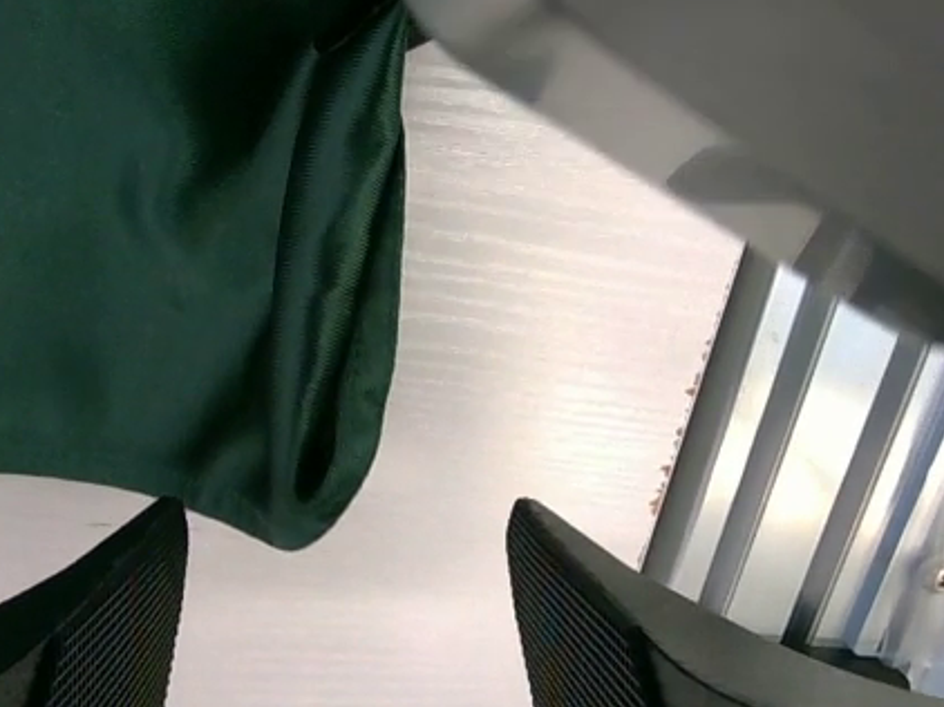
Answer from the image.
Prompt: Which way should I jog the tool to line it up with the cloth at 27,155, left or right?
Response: Left

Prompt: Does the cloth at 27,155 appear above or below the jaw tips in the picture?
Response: Above

